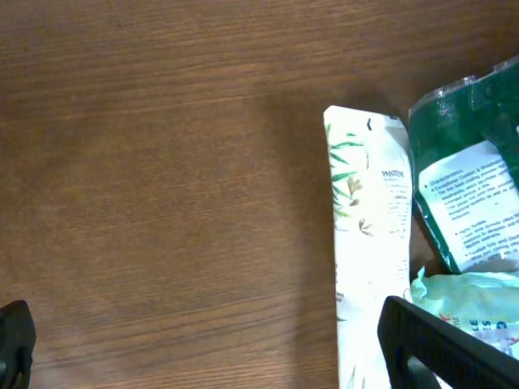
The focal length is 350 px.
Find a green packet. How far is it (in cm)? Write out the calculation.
Position in the image: (482, 119)
Endpoints: (481, 78), (481, 271)
Span in pixels = 271 - 78 = 193 px
Actual span: about 12.3 cm
Depth = focal length * actual span / span in pixels = 350 * 12.3 / 193 = 22.3 cm
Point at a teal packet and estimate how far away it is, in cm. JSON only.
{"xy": [496, 304], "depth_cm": 20.0}
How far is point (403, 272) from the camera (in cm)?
20.3
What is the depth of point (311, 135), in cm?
23.8
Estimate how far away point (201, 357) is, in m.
0.233
